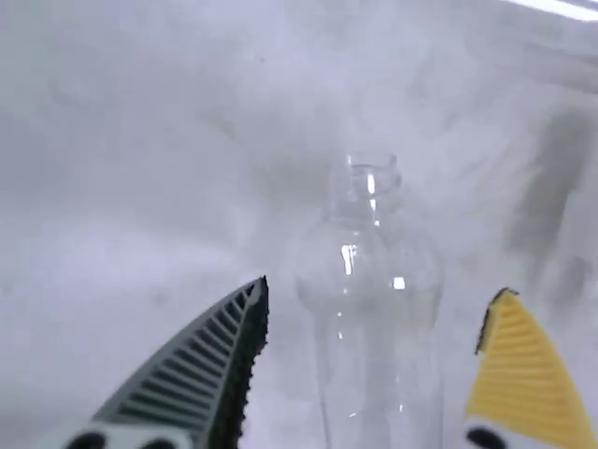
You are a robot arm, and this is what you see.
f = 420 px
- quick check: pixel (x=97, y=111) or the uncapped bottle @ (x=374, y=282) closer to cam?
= pixel (x=97, y=111)
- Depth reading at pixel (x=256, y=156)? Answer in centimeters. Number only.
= 12.8
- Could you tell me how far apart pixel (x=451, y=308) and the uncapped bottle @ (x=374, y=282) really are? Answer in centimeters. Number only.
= 3.0
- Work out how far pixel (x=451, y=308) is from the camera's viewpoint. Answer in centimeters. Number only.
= 14.9
